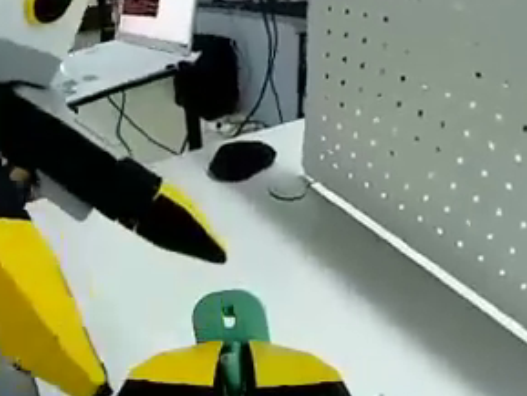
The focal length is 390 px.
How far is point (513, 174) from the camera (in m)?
0.246
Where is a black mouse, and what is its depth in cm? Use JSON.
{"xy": [236, 161], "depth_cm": 54.5}
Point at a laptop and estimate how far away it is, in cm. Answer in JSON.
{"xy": [152, 46], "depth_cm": 76.2}
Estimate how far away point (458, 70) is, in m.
0.270
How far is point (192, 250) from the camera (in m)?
0.205
